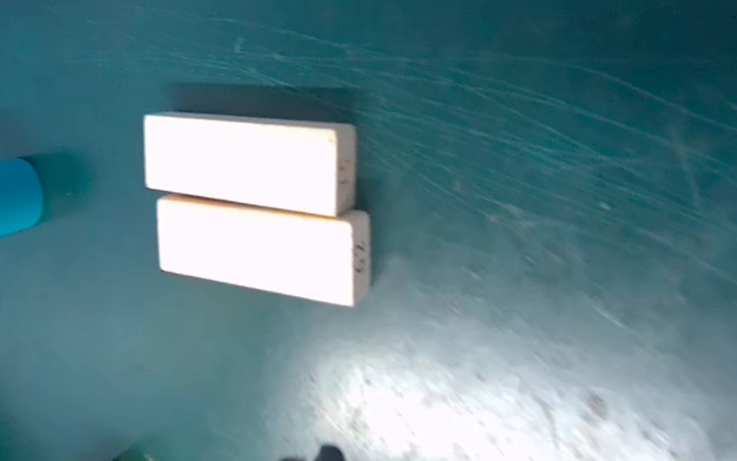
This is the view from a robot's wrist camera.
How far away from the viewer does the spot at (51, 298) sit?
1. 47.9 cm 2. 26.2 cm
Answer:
2. 26.2 cm
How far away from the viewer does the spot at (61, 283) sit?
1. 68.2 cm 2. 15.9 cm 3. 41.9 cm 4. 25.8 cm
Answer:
4. 25.8 cm
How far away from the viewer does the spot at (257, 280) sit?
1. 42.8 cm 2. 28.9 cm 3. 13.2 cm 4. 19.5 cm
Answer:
4. 19.5 cm
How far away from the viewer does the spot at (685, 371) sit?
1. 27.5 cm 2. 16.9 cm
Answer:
2. 16.9 cm
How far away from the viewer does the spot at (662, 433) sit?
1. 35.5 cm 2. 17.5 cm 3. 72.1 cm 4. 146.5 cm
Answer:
2. 17.5 cm
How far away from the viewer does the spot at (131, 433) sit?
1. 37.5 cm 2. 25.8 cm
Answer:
2. 25.8 cm
